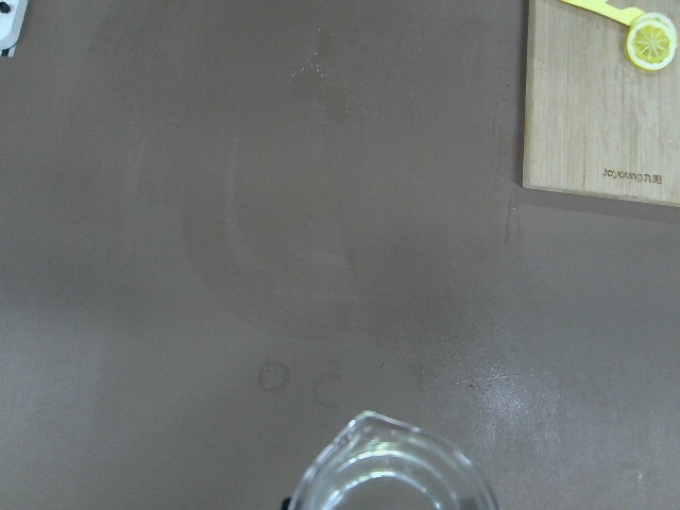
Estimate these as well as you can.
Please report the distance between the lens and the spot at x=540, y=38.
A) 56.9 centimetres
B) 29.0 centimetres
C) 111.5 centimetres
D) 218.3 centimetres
A)
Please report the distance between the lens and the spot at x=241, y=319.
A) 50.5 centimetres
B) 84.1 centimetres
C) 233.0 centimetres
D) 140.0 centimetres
A)
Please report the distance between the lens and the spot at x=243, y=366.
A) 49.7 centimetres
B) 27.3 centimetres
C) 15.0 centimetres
A)
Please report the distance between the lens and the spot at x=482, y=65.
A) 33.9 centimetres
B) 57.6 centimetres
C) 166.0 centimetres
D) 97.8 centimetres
B)
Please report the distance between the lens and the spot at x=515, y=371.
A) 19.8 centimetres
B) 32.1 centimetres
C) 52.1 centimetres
C)
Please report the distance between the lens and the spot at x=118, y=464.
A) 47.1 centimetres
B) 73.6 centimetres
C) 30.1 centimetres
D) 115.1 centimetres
A)
